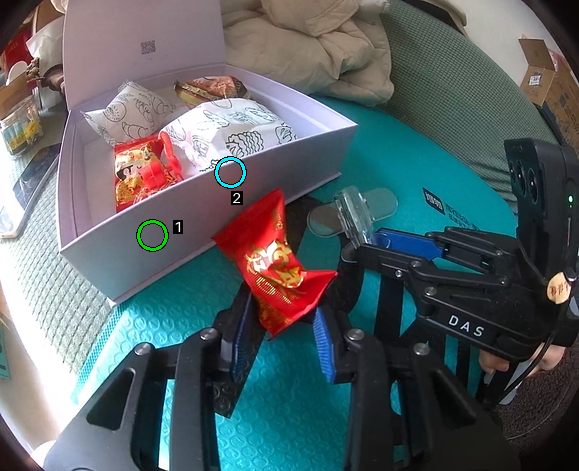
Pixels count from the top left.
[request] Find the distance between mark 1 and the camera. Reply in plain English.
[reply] The camera sees mark 1 at a depth of 3.8 inches.
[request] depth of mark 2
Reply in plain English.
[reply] The camera sees mark 2 at a depth of 4.2 inches.
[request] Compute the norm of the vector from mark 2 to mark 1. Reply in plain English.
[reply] The 3D distance between mark 2 and mark 1 comes to 2.0 inches.
